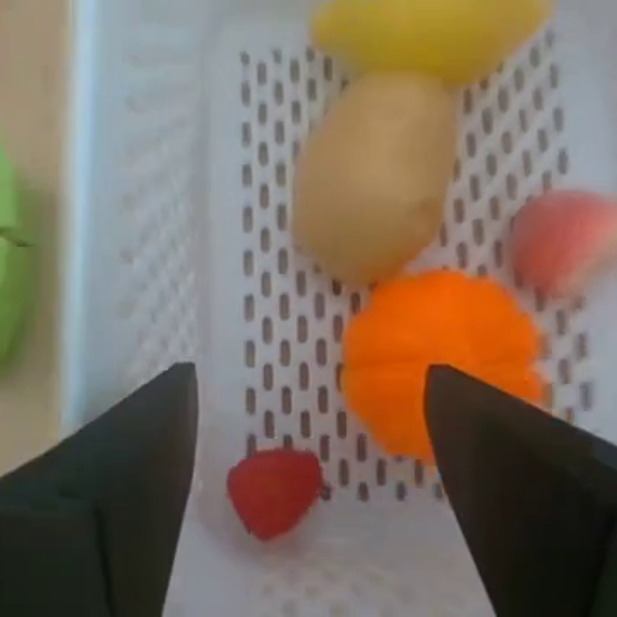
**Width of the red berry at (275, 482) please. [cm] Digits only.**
2.8

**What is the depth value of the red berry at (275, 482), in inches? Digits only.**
6.5

